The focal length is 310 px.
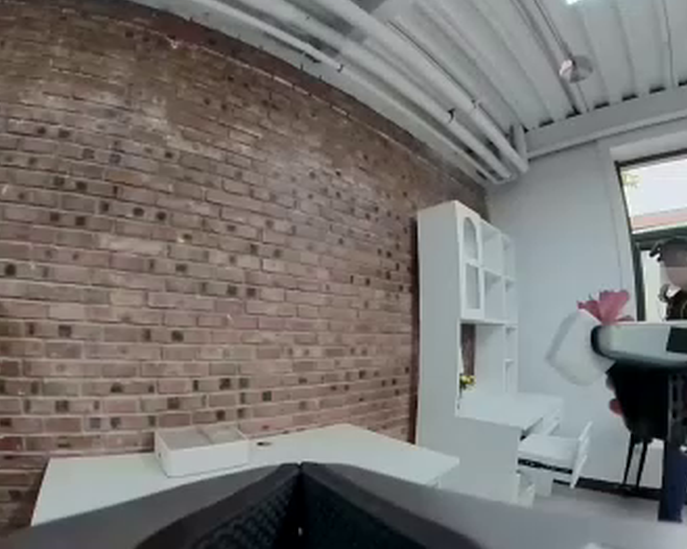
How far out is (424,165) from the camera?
89.61 inches

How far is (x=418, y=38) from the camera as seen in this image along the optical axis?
1.775 metres

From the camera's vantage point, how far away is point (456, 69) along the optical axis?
2031 millimetres

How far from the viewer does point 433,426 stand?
1.613 m

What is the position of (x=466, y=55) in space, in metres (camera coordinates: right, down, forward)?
(0.879, -1.530, 1.968)

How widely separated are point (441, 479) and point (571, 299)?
2215 millimetres

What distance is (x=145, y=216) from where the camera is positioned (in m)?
0.953

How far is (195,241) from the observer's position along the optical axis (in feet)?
3.494

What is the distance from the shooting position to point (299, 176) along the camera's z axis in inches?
57.18

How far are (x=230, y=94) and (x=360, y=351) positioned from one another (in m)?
1.349

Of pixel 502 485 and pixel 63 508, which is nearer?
pixel 63 508

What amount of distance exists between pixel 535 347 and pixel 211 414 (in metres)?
2.596

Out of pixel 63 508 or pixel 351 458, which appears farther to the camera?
pixel 351 458

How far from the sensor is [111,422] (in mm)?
765

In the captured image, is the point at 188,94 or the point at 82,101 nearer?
the point at 82,101

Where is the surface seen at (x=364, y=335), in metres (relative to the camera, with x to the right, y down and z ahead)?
(0.109, 0.306, 1.584)

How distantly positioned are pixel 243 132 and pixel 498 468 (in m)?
1.943
